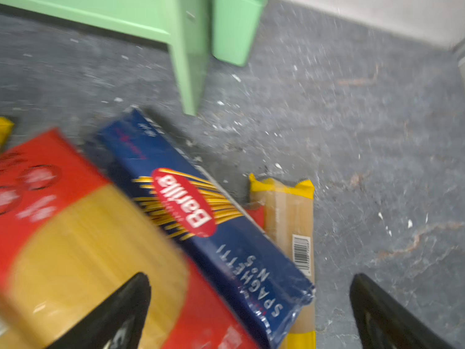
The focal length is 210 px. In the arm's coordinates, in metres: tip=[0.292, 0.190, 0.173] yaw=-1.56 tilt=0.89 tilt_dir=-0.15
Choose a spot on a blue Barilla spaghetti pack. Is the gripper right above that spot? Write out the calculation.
Blue Barilla spaghetti pack: pixel (257, 280)
Spot straight below the gripper: (234, 272)
Gap right in the image ≈ 0.020 m
Gap up in the image ≈ -0.006 m
Image right, in the arm's axes = (cos(yaw), sin(yaw)) = (cos(-1.56), sin(-1.56)) = (0.011, -1.000)
Image up, in the arm's axes = (-sin(yaw), cos(yaw)) = (1.000, 0.011)
Move = gap right × image right + gap up × image up = 0.020 × (0.011, -1.000) + (-0.006) × (1.000, 0.011) = (-0.006, -0.020) m
New position = tip + move = (0.292, 0.190) + (-0.006, -0.020) = (0.286, 0.170) m
Distance to move = √((-0.006)² + (-0.020)²) = 0.021 m
Lined up (within 0.02 m)? 0.021 ≥ 0.02, so no
